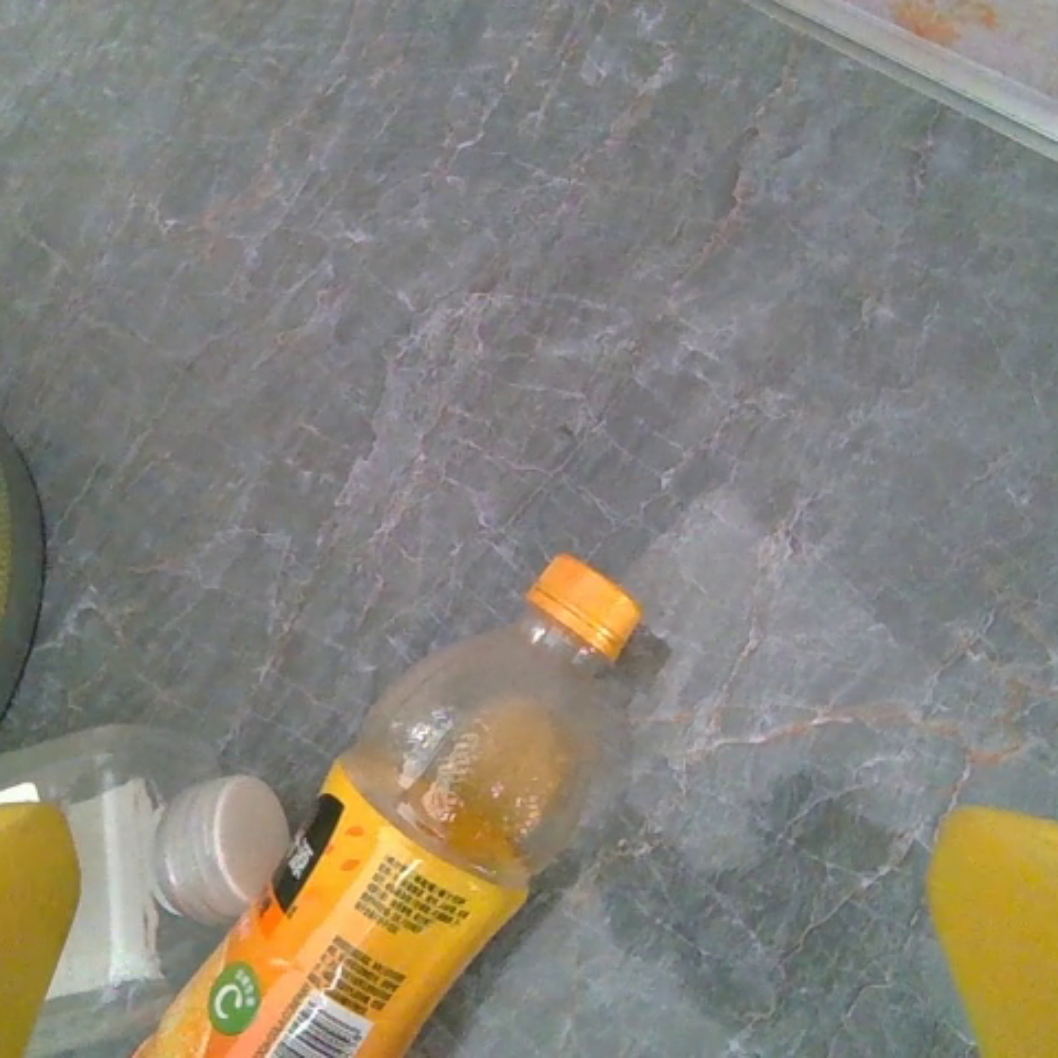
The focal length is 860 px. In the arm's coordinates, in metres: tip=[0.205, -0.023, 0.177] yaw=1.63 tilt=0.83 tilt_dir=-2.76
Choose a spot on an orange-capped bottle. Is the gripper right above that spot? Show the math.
Orange-capped bottle: pixel (455, 799)
Where the gripper would land: (700, 820)
Error right in the image ≈ -0.050 m
Error up in the image ≈ 0.006 m
Image right, in the arm's axes = (cos(yaw), sin(yaw)) = (cos(1.63), sin(1.63)) = (-0.059, 0.998)
Image up, in the arm's axes = (-sin(yaw), cos(yaw)) = (-0.998, -0.059)
Move = error right × image right + error up × image up = -0.050 × (-0.059, 0.998) + 0.006 × (-0.998, -0.059) = (-0.003, -0.050) m
New position = tip + move = (0.205, -0.023) + (-0.003, -0.050) = (0.202, -0.073) m
Distance to move = √((-0.003)² + (-0.050)²) = 0.050 m
Lined up (within 0.02 m)? 0.050 ≥ 0.02, so no
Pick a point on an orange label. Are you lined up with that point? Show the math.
Orange label: pixel (338, 968)
Where the gripper would land: (700, 820)
Error right in the image ≈ -0.081 m
Error up in the image ≈ -0.033 m
Image right, in the arm's axes = (cos(yaw), sin(yaw)) = (cos(1.63), sin(1.63)) = (-0.059, 0.998)
Image up, in the arm's axes = (-sin(yaw), cos(yaw)) = (-0.998, -0.059)
Move = error right × image right + error up × image up = -0.081 × (-0.059, 0.998) + (-0.033) × (-0.998, -0.059) = (0.038, -0.079) m
New position = tip + move = (0.205, -0.023) + (0.038, -0.079) = (0.243, -0.102) m
Distance to move = √(0.038² + (-0.079)²) = 0.088 m
Lined up (within 0.02 m)? 0.088 ≥ 0.02, so no
